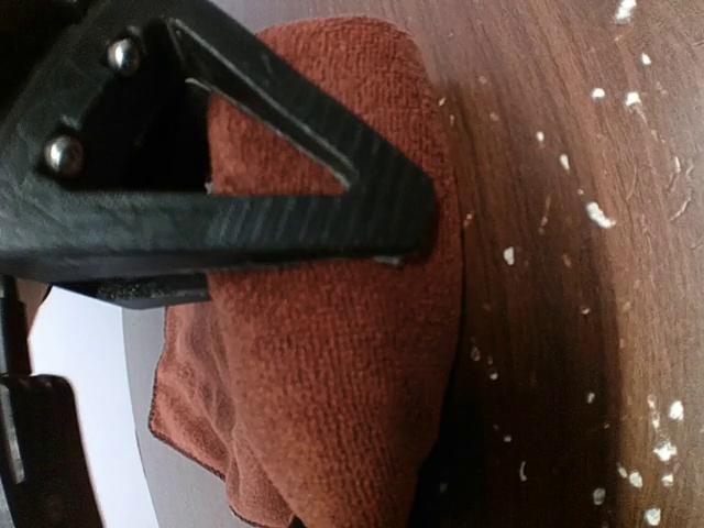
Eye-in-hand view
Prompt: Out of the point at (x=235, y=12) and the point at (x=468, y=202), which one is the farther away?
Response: the point at (x=235, y=12)

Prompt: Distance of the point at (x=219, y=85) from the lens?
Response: 6.4 cm

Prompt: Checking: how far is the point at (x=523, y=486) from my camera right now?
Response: 6.9 cm

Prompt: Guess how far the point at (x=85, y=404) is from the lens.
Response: 41.5 cm

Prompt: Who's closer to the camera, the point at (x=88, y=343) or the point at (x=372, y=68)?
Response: the point at (x=372, y=68)

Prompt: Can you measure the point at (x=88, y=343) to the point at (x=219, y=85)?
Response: 54.7 cm

